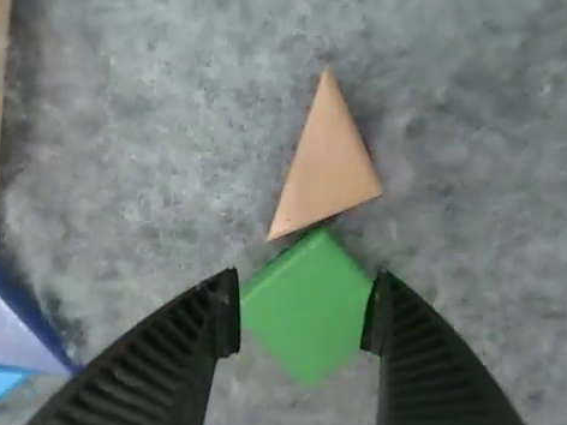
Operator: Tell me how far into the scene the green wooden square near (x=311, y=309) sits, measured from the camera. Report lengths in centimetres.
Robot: 15.3 cm.
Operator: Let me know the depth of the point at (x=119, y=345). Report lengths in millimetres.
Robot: 99 mm.
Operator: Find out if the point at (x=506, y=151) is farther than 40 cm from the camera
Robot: No.
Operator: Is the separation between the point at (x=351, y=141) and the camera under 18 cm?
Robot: Yes.
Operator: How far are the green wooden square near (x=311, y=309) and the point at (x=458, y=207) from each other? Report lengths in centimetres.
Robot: 5.0 cm.
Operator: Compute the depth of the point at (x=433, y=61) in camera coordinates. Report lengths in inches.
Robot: 5.5 in.
